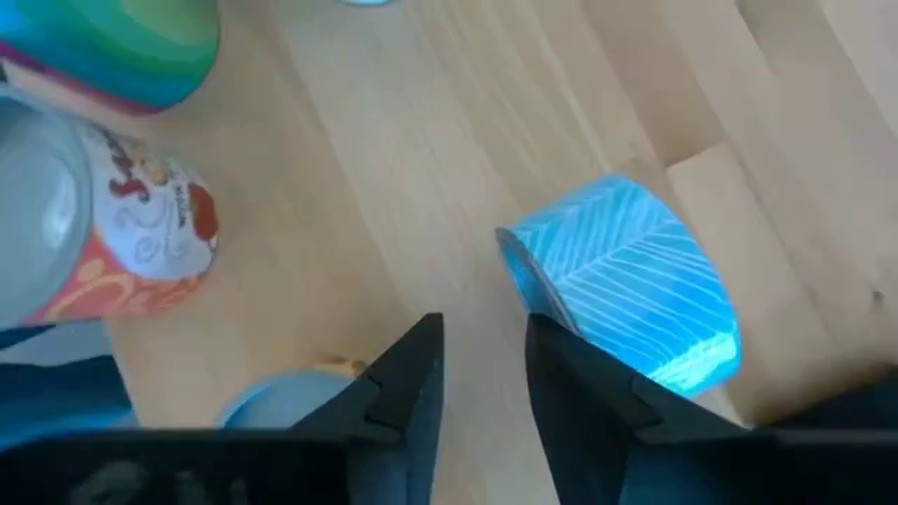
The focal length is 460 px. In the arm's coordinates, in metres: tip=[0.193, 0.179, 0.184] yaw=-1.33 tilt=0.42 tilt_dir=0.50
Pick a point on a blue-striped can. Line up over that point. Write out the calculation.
Blue-striped can: at (626, 286)
Where the gripper would land: (497, 312)
Gap right in the image ≈ 0.027 m
Gap up in the image ≈ 0.011 m
Image right, in the arm's axes = (cos(yaw), sin(yaw)) = (cos(-1.33), sin(-1.33)) = (0.238, -0.971)
Image up, in the arm's axes = (-sin(yaw), cos(yaw)) = (0.971, 0.238)
Move = gap right × image right + gap up × image up = 0.027 × (0.238, -0.971) + 0.011 × (0.971, 0.238) = (0.017, -0.024) m
New position = tip + move = (0.193, 0.179) + (0.017, -0.024) = (0.210, 0.155) m
Length of the move = √(0.017² + (-0.024)²) = 0.029 m
Lined up before moving (within 0.02 m)? 0.029 ≥ 0.02, so no
